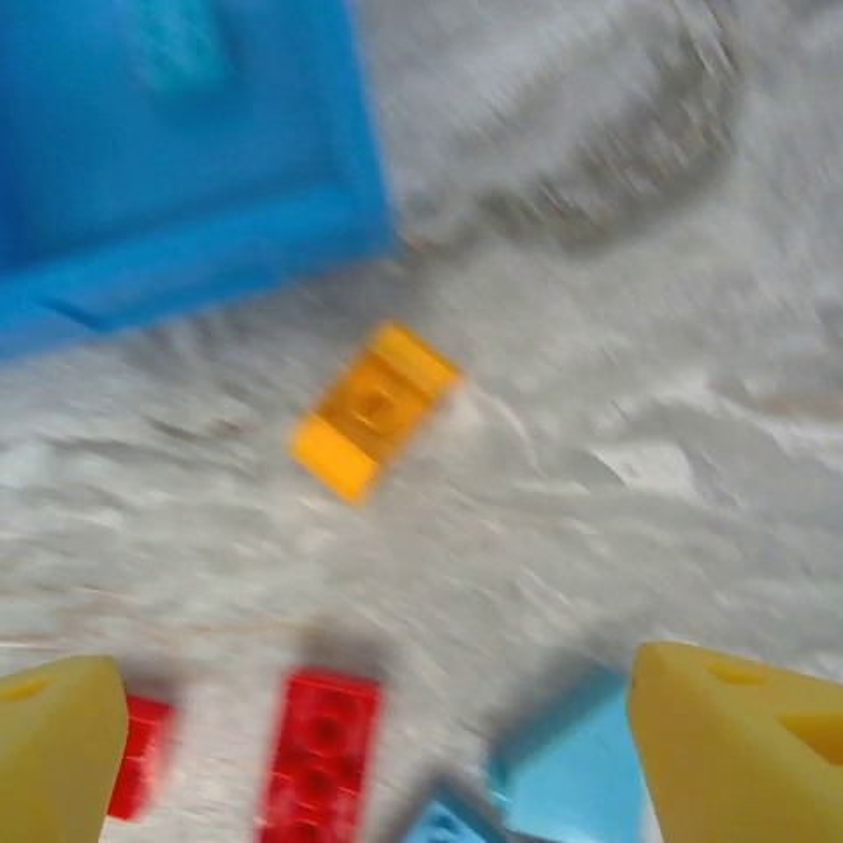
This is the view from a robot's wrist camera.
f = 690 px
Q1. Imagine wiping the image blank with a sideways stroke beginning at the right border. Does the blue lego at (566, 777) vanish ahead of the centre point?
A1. yes

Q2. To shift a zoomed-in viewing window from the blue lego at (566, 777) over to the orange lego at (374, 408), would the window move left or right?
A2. left

